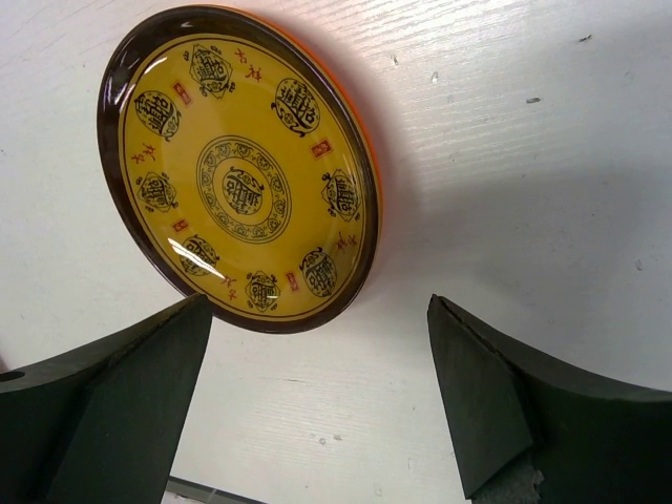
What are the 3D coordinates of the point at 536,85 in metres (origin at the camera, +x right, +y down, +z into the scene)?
(0.067, -0.058, 0.137)

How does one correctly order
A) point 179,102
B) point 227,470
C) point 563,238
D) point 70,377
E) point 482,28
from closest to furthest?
point 70,377
point 482,28
point 563,238
point 179,102
point 227,470

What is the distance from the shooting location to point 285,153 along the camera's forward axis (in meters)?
0.179

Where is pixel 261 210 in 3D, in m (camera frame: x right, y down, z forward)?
(-0.036, -0.023, 0.199)

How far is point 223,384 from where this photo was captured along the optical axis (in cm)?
30.4

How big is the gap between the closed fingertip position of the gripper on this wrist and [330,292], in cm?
4.5

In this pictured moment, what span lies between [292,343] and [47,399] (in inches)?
7.41

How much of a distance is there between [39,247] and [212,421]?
194 millimetres

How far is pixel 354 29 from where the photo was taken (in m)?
0.152

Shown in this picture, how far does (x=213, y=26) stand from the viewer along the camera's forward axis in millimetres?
154

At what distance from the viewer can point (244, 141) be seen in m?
0.185

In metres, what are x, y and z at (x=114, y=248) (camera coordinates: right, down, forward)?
(-0.150, -0.007, 0.277)

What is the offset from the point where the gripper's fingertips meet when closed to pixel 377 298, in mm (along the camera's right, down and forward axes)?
(27, 4, 58)

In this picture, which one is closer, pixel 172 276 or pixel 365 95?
pixel 365 95

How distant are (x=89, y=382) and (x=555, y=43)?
15.8cm

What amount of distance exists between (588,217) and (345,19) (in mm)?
116

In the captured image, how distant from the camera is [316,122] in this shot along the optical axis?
164 millimetres

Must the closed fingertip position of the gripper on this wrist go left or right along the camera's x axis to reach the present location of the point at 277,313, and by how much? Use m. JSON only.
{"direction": "left", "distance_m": 0.024}

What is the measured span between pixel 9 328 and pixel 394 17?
0.471 meters

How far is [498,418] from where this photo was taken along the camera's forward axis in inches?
3.43

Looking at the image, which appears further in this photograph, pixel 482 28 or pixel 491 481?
pixel 482 28

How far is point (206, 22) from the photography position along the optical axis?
0.502ft

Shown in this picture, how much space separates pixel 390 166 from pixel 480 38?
5.6 centimetres

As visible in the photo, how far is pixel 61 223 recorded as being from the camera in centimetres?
28.8

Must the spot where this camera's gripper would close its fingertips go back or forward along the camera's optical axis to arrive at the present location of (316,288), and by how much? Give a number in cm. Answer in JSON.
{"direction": "forward", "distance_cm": 5.2}

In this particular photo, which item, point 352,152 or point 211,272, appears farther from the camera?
point 211,272

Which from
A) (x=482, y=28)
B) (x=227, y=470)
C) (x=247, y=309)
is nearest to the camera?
(x=482, y=28)
